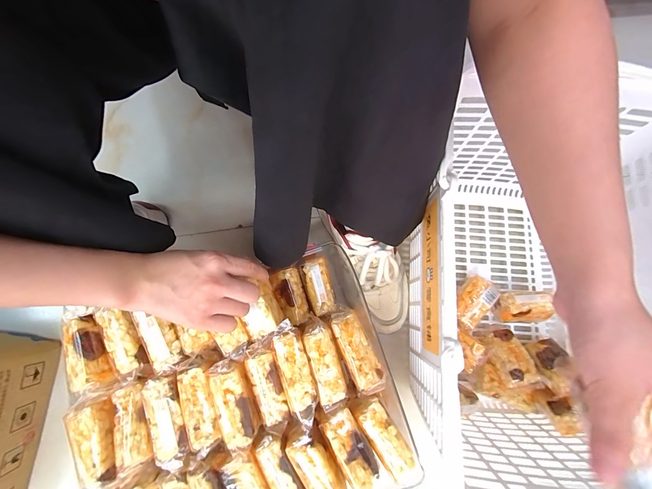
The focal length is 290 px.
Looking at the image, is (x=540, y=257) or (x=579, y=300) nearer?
(x=579, y=300)

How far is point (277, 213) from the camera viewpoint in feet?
0.86

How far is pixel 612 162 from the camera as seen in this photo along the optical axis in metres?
0.19

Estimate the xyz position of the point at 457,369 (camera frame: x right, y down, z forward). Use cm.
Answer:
(11.0, 10.5, 24.4)

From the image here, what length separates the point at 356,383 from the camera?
31.5cm

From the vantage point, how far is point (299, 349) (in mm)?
319

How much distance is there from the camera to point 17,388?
1.277ft

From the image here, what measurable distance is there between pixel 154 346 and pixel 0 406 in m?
0.25

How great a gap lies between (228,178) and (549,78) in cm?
46.5

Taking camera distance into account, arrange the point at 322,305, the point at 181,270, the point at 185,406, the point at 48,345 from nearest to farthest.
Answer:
the point at 181,270
the point at 185,406
the point at 322,305
the point at 48,345

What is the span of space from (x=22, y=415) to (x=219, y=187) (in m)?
0.42

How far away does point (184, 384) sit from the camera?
1.018 ft

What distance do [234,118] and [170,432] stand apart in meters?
0.48

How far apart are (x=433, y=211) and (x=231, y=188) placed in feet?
1.16

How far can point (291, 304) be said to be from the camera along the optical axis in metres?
0.38

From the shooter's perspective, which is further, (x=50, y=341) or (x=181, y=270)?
(x=50, y=341)

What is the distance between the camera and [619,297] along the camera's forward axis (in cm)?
18.6

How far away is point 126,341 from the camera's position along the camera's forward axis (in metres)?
0.32

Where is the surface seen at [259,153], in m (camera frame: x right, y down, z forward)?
(-0.050, -0.068, 0.219)

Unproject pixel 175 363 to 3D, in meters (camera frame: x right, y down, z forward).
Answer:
(-0.164, 0.129, 0.316)

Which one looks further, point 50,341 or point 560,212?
point 50,341

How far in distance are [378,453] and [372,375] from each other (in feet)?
0.28

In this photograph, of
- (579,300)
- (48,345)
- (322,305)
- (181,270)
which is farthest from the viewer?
(48,345)
